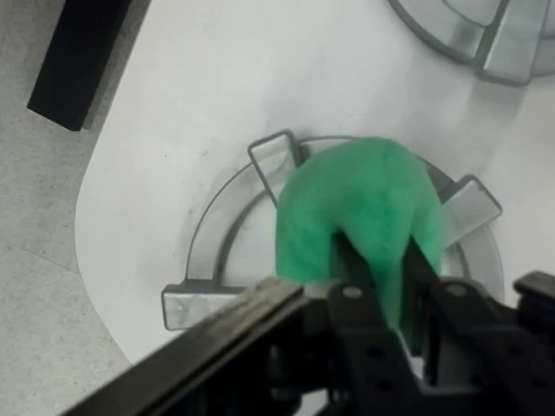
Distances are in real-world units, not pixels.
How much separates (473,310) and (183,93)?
0.157m

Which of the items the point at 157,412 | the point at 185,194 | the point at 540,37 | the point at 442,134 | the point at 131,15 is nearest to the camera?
the point at 157,412

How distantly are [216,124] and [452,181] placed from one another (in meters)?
0.100

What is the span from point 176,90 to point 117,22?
469 millimetres

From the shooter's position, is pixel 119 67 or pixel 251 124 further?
pixel 119 67

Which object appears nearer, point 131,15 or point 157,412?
point 157,412

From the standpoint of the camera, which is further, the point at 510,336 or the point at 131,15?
the point at 131,15

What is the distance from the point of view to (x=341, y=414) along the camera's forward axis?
8.3 centimetres

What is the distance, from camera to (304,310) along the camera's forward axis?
0.121m

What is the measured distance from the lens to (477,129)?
0.696 ft

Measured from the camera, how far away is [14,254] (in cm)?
74.3

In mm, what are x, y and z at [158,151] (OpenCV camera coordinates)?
(-51, -24, 233)

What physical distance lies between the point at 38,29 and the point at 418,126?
62.5cm

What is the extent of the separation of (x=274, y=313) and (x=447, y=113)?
13.1cm

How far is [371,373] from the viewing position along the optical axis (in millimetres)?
86

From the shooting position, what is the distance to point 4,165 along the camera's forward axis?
724 millimetres

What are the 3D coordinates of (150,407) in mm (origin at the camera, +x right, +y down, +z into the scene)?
(-21, 34, 91)

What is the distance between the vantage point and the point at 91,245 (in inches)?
9.68

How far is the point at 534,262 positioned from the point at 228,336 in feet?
0.514

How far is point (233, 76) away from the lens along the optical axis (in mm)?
223

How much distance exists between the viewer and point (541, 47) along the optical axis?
7.72 inches

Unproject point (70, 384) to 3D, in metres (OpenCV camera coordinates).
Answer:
(-0.293, 0.250, 0.761)

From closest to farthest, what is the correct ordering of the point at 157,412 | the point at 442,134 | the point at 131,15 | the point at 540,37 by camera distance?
the point at 157,412
the point at 540,37
the point at 442,134
the point at 131,15
